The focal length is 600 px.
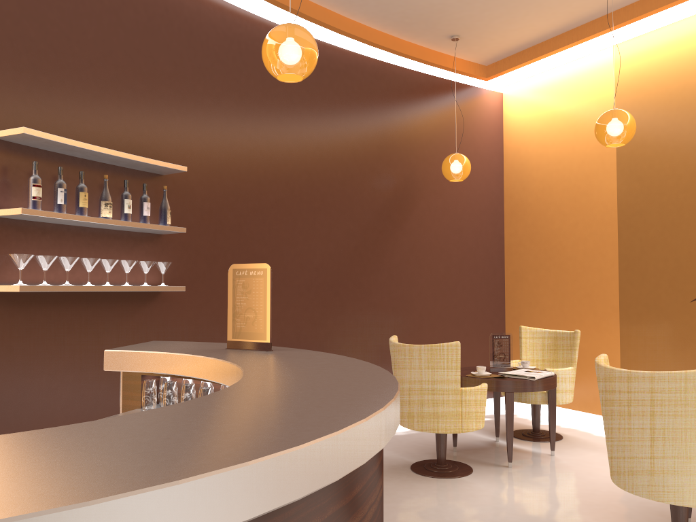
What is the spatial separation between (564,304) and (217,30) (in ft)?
14.7

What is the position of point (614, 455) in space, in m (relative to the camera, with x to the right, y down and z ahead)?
(1.41, 1.02, 3.18)

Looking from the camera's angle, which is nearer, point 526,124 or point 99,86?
point 99,86

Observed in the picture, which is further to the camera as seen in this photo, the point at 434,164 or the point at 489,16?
the point at 434,164

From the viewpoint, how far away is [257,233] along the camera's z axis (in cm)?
525

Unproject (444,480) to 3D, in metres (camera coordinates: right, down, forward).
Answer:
(0.70, 1.60, 4.38)

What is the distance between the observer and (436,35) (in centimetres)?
621

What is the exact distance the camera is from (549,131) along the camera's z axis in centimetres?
681

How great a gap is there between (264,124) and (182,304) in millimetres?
1777

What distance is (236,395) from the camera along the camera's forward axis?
1.65 meters

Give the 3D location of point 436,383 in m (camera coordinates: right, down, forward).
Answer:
(0.63, 0.88, 4.34)

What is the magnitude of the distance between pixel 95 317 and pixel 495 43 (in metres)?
4.85

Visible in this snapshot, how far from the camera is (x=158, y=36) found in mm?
4501

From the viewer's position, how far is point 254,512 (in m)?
1.03

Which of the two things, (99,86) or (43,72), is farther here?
(99,86)

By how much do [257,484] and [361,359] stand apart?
5062 mm

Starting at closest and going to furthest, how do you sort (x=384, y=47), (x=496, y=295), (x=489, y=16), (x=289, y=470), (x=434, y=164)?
1. (x=289, y=470)
2. (x=489, y=16)
3. (x=384, y=47)
4. (x=434, y=164)
5. (x=496, y=295)

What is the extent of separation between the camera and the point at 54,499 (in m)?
0.84

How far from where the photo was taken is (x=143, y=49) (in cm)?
439

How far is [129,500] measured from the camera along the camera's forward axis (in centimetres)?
87

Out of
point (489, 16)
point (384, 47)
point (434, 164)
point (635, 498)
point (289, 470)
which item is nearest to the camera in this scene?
point (289, 470)

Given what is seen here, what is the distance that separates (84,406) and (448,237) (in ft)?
14.0

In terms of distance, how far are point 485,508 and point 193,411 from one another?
2.95 metres
